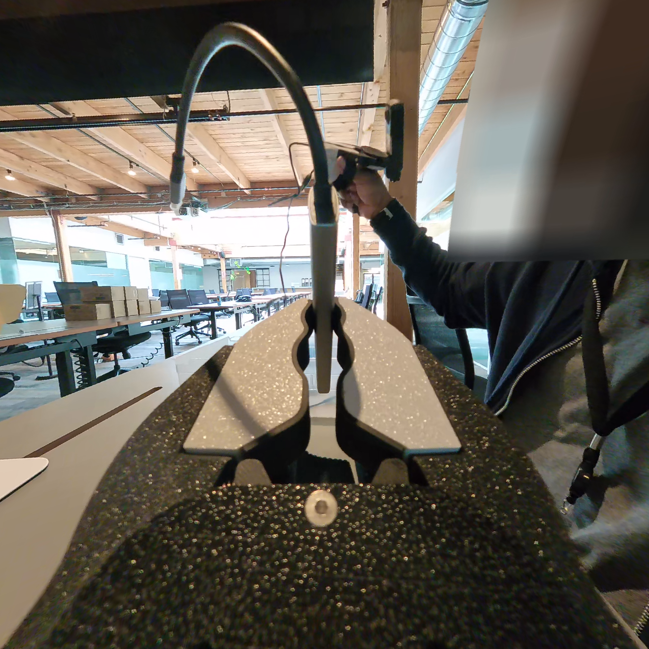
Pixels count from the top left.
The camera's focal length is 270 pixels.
Comparing the grey table at 70,432 with the slim grey USB hub at 323,281, the nearer to the camera is the slim grey USB hub.
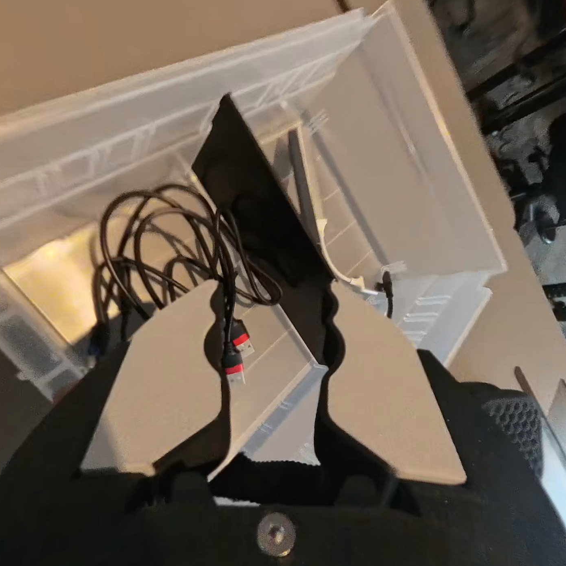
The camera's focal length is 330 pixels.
Comparing the grey bar at 299,177 with the black divider at 254,189, the nearer to the camera is the black divider.
